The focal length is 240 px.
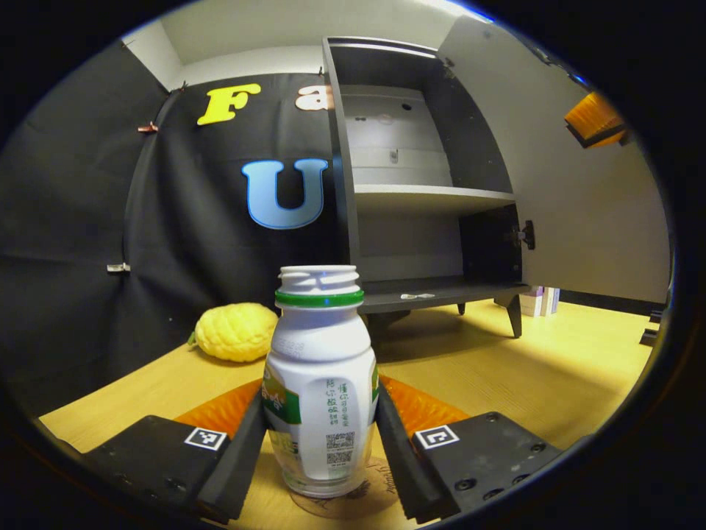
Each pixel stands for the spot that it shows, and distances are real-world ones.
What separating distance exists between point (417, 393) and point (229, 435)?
0.323ft

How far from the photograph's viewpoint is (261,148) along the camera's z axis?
0.751 meters

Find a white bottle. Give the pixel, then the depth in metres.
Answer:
(320,368), 0.087 metres

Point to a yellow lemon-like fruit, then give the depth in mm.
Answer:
[237, 331], 408 mm

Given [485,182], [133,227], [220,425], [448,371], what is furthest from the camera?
[133,227]

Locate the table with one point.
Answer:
[512, 368]

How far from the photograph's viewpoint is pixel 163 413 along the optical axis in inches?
7.66

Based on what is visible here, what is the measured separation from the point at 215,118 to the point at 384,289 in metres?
1.048

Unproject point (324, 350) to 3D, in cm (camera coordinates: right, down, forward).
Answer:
(-1.1, 3.9, 8.9)

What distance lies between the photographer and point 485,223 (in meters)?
0.527

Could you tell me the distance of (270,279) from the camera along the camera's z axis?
2.534ft

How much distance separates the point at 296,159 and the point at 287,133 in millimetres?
153

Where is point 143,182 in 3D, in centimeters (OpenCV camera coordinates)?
(-85.2, -40.7, 62.8)

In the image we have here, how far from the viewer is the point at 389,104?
2.088 feet

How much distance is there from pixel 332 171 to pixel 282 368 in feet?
2.736

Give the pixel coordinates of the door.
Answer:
(586, 206)

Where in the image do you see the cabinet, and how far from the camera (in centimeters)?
(424, 191), 36.0 centimeters

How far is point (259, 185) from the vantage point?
0.752 meters

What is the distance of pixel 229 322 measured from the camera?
41.3 cm

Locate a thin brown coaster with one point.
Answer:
[358, 506]

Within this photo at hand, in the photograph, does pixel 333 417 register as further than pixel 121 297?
No

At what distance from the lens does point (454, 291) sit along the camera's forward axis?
0.413m

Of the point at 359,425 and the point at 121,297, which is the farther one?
the point at 121,297
